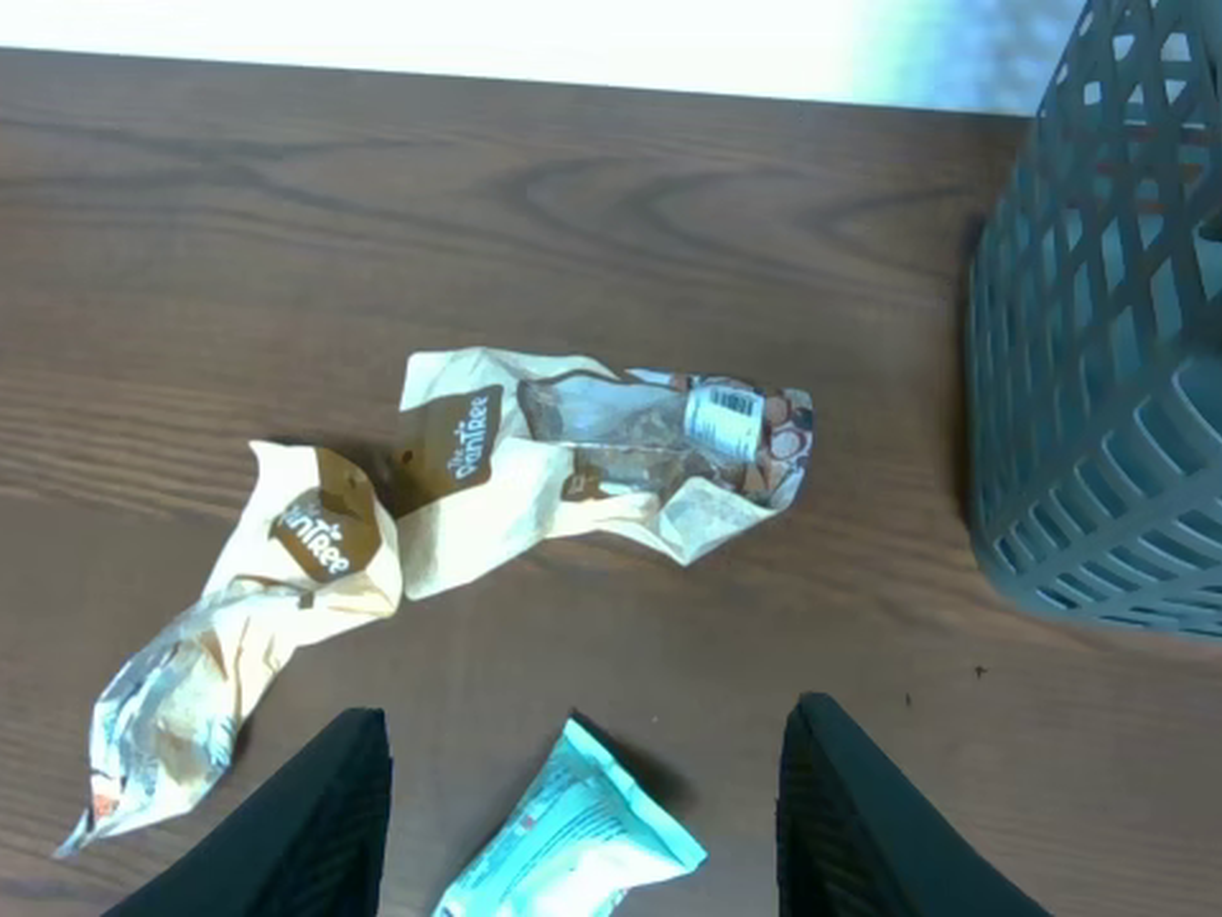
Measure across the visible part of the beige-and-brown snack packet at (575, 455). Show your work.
Physical size ≈ 22.1 cm
Opposite edges: (392, 479), (812, 426)
Size in the image = sqrt((812 - 392)^2 + (479 - 426)^2) = 423 px
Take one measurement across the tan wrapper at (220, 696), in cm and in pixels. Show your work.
Physical size ≈ 18.4 cm
Opposite edges: (144, 823), (359, 468)
Size in the image = sqrt((359 - 144)^2 + (823 - 468)^2) = 415 px
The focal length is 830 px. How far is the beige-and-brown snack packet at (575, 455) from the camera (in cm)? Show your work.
Depth = focal length * physical size / size in the image = 830 * 22.1 / 423 = 43.4 cm
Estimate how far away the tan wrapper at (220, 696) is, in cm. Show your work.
Depth = focal length * physical size / size in the image = 830 * 18.4 / 415 = 36.8 cm
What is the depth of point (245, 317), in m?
0.511
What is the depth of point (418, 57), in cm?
58.0
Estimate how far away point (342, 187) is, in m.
0.550
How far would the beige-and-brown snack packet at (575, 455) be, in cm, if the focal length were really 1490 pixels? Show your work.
Depth = focal length * physical size / size in the image = 1490 * 22.1 / 423 = 77.8 cm
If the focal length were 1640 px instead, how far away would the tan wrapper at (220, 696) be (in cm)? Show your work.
Depth = focal length * physical size / size in the image = 1640 * 18.4 / 415 = 72.7 cm
